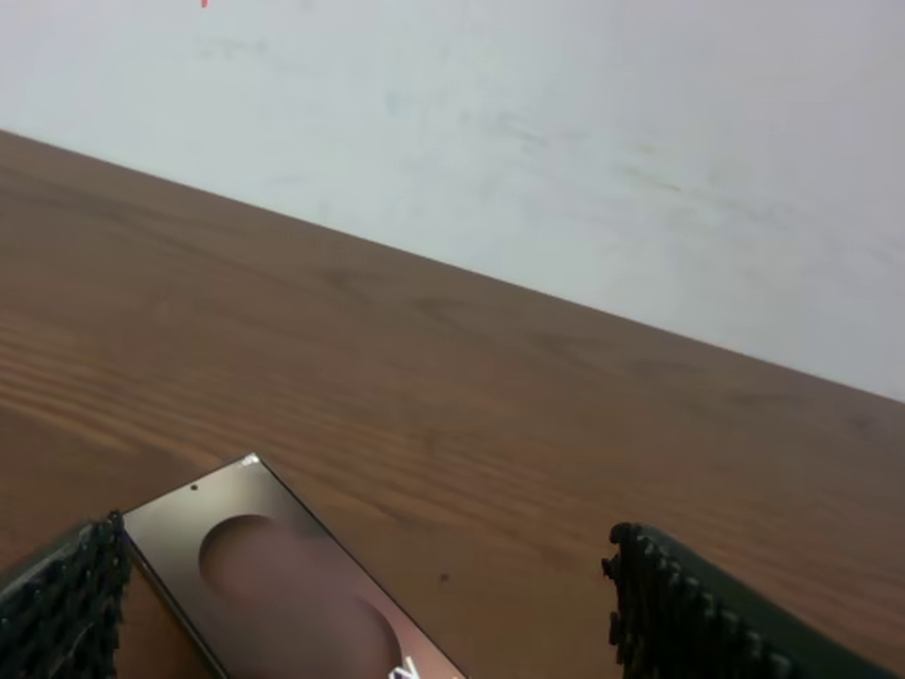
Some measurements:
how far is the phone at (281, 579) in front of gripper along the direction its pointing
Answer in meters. About 0.120 meters
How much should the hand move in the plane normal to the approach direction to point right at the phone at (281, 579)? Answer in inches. 1.7 inches left / 5.3 inches down
